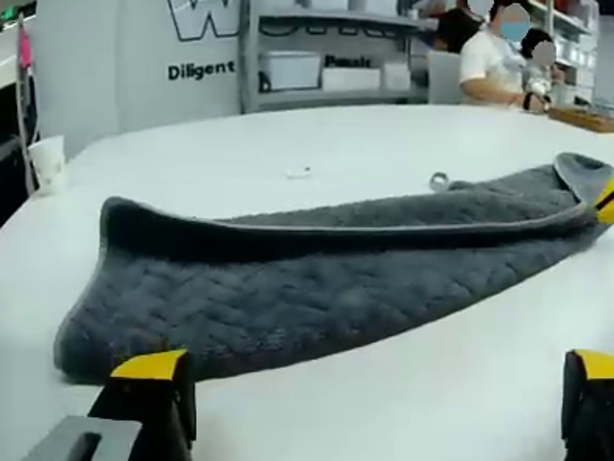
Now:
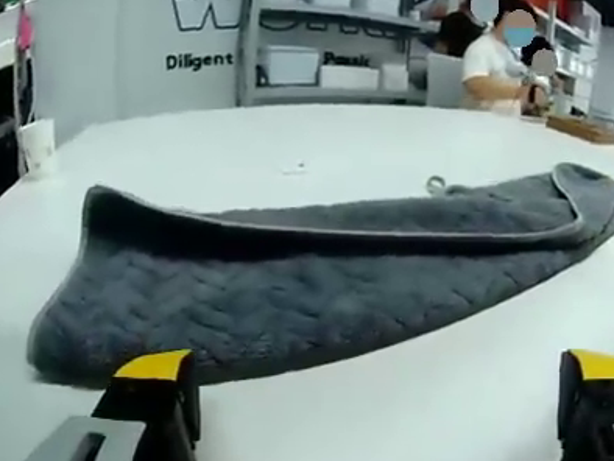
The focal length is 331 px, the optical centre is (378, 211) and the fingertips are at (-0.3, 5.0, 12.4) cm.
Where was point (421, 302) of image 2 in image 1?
[424, 294]
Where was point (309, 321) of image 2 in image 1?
[319, 315]
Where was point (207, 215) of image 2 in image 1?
[220, 220]
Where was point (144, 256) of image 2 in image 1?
[160, 262]
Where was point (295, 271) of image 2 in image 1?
[305, 270]
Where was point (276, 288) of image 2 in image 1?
[287, 286]
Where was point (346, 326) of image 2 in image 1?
[353, 319]
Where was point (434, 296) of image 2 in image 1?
[436, 287]
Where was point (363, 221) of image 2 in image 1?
[368, 220]
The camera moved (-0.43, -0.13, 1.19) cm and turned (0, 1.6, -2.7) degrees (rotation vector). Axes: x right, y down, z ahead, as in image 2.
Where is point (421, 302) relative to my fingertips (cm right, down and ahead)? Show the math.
Match in image 1: (424, 294)
Lens distortion: small
Without the rotation = (424, 294) rotated by (0, -1.6, 2.7) degrees = (411, 296)
Parallax in x = 411 − 421 = -10 px
Pixels from centre = 411 − 378 = 33 px
Depth = (focal length × move right − pixels from centre × move ahead) ÷ parallax = (331 × (-0.43) − 33 × 1.19) ÷ (-10) = (-142.33 − 39.27) ÷ (-10) = -181.6 ÷ (-10) = 18.2 cm
Right of the camera ≈ 2.5 cm
Down from the camera ≈ 5.1 cm
From the fingertips = (right, down, depth) − fingertips = (2.5, 5.1, 18.2) − (-0.3, 5.0, 12.4) = (2.8, 0.1, 5.8) cm
Between the fingers? no
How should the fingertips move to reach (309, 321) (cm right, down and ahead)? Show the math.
Match in image 1: (319, 315)
Lens distortion: small
Without the rotation = (319, 315) rotated by (0, -1.6, 2.7) degrees = (305, 312)
Parallax in y = 312 − 321 = -9 px, too small to triangulate
Depth ≈ 16.3 cm
Right of the camera ≈ -3.6 cm
Down from the camera ≈ 5.7 cm
From the fingertips = (right, down, depth) − fingertips = (-3.6, 5.7, 16.3) − (-0.3, 5.0, 12.4) = (-3.3, 0.7, 3.9) cm
Between the fingers? no
